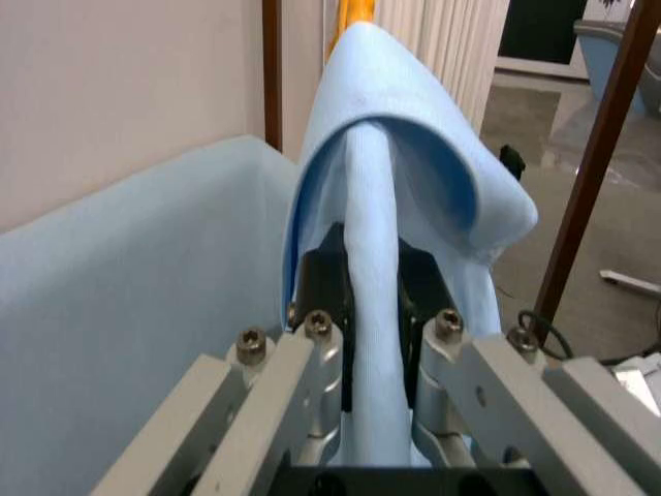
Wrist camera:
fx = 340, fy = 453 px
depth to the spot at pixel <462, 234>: 15.8 centimetres
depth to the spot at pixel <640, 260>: 186.6 centimetres
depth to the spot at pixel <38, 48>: 43.5 centimetres
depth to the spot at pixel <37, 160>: 45.2 centimetres
